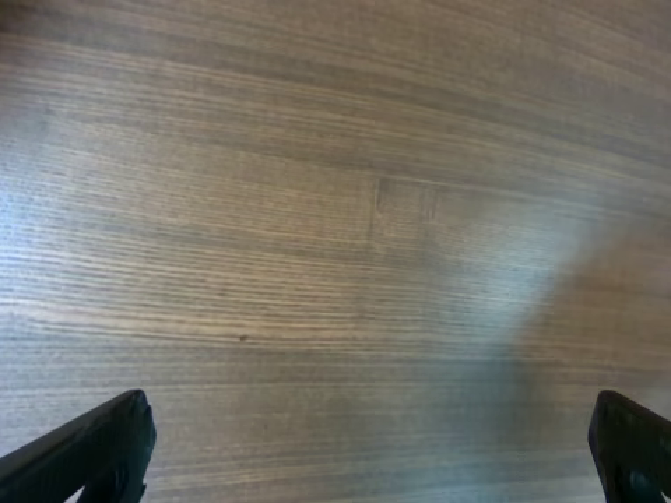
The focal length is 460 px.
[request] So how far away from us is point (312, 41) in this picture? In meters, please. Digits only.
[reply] 0.255
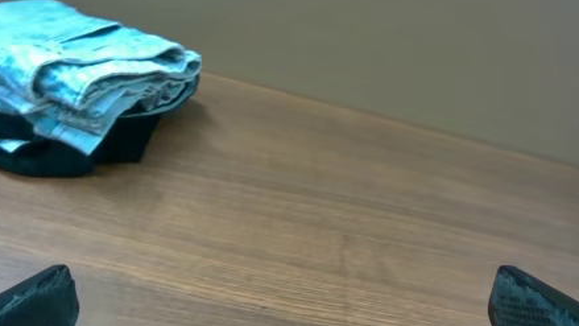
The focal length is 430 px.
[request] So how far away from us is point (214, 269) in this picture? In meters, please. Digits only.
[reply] 0.323
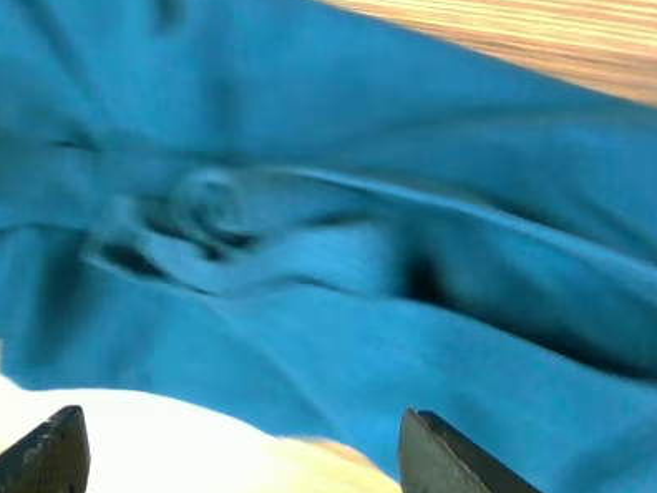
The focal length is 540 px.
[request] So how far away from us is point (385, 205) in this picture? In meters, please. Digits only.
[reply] 0.209
